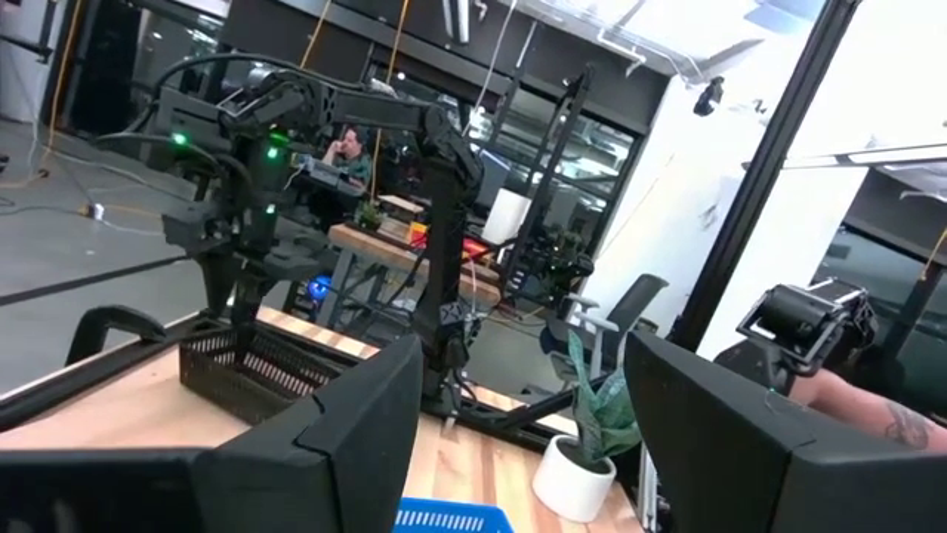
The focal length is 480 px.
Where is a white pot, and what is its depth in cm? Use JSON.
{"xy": [570, 487], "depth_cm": 64.9}
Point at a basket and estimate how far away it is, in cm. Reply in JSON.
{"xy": [255, 384], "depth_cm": 49.2}
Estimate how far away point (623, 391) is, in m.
0.612
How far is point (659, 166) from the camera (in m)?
4.527
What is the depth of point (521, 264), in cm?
254.5
